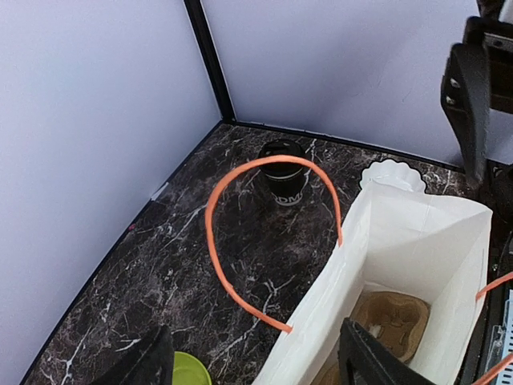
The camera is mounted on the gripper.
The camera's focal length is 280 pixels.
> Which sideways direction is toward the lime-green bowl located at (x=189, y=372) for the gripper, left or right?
left
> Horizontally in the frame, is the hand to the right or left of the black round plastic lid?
left
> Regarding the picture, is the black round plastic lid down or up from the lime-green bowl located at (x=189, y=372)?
up
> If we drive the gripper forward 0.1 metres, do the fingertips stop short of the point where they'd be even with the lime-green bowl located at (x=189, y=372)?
Yep.
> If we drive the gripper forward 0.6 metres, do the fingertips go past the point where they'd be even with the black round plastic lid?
Yep.
